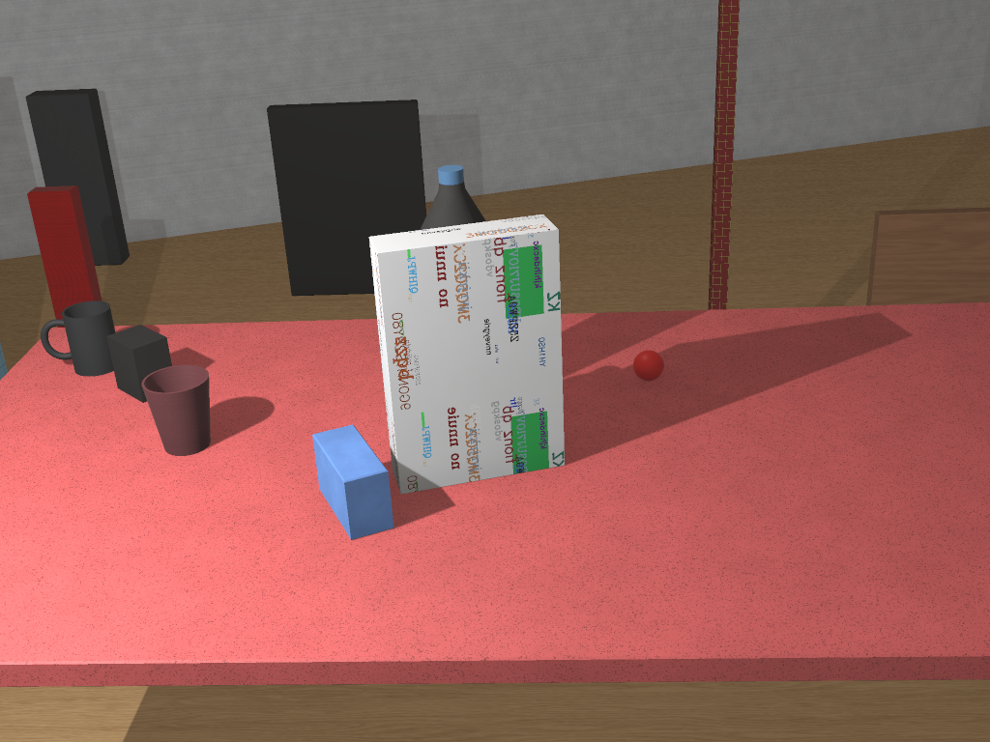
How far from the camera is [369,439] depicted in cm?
142.5

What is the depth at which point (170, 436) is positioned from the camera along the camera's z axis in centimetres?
139.4

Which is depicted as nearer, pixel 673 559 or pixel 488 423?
pixel 673 559

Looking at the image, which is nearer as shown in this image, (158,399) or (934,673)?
(934,673)

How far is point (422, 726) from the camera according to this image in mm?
2083

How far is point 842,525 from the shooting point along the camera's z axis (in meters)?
1.207

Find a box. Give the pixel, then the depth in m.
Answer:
[471,350], 1.252 m

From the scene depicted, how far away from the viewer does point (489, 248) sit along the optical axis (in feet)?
3.965

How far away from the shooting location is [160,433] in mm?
1402

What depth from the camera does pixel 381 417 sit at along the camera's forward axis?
1475 millimetres

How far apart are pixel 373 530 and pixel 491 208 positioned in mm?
3692

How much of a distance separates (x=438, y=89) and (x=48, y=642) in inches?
154.93

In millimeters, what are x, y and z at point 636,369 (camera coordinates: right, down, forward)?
(186, -2, 1518)

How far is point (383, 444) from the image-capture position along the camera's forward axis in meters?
1.410

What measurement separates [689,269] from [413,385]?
2954 mm

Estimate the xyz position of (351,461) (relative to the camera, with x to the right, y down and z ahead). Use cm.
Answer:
(-15.3, 9.6, 123.0)

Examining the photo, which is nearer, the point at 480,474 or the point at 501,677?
the point at 501,677

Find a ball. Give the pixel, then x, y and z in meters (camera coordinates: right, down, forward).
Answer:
[648, 365], at (0.200, -0.007, 1.508)

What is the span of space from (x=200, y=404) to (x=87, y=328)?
0.315m
